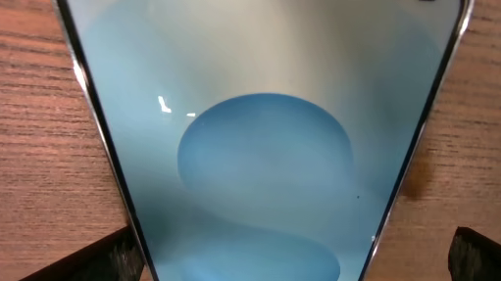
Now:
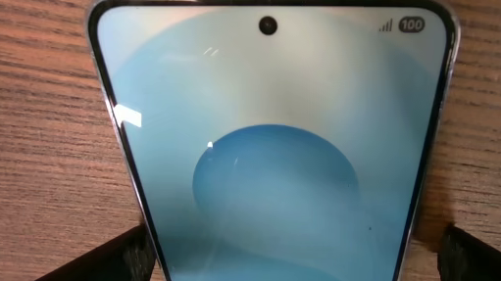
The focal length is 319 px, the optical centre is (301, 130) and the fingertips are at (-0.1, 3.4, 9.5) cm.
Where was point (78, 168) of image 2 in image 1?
[75, 148]
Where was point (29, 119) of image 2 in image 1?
[11, 96]
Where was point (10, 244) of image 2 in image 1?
out of view
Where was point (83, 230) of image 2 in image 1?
[84, 212]
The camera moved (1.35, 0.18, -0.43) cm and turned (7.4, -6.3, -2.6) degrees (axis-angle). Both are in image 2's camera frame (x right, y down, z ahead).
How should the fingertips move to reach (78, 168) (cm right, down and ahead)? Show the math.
Same point in image 1: (75, 148)
Lens distortion: small
Without the rotation = (75, 148) rotated by (-7.4, 6.3, 2.6) degrees = (120, 178)
Parallax in x = 120 − 78 = 42 px
Pixels from centre = 120 − 301 = -181 px
Depth = (focal length × move right − pixels from centre × move ahead) / parallax = (319 × 1.35 − (-181) × (-0.43)) / 42 = (430.65 − 77.83) / 42 = 352.82 / 42 = 8.4 cm
Right of the camera = (x − centre x) × depth / focal length = (78 − 301) × 8.4 / 319 = -5.9 cm
Down from the camera = (y − centre y) × depth / focal length = (168 − 130) × 8.4 / 319 = 1.0 cm
Offset = (right, down, depth) − fingertips = (-5.9, 1.0, 8.4) − (-0.1, 3.4, 9.5) = (-5.8, -2.4, -1.1) cm
Would the fingertips close on that exact spot? no
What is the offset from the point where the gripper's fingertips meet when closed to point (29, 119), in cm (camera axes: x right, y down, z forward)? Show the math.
Same point in image 1: (11, 96)
Lens distortion: small
Without the rotation = (11, 96) rotated by (-7.4, 6.3, 2.6) degrees = (72, 127)
Parallax in x = 72 − 29 = 43 px
Pixels from centre = 72 − 301 = -229 px
Depth = (focal length × move right − pixels from centre × move ahead) / parallax = (319 × 1.35 − (-229) × (-0.43)) / 43 = (430.65 − 98.47) / 43 = 332.18 / 43 = 7.7 cm
Right of the camera = (x − centre x) × depth / focal length = (29 − 301) × 7.7 / 319 = -6.6 cm
Down from the camera = (y − centre y) × depth / focal length = (119 − 130) × 7.7 / 319 = -0.3 cm
Offset = (right, down, depth) − fingertips = (-6.6, -0.3, 7.7) − (-0.1, 3.4, 9.5) = (-6.5, -3.7, -1.8) cm
Would the fingertips close on that exact spot? no
